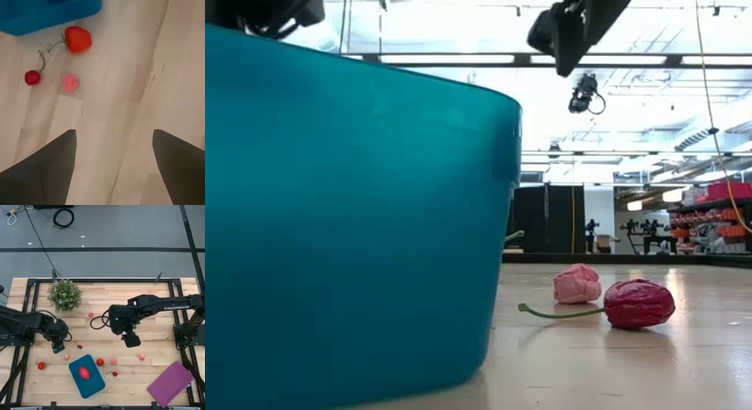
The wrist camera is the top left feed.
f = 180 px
alignment move for the red strawberry located at 77,38 in cm? Round it.
5 cm left, then 5 cm up
gripper pushed 9 cm where it points... still short of the cherry located at 32,78? Yes or no?
Yes
How far must the jaws travel forward to reach the level of the red strawberry located at 77,38 in cm? Round it.
Approximately 20 cm
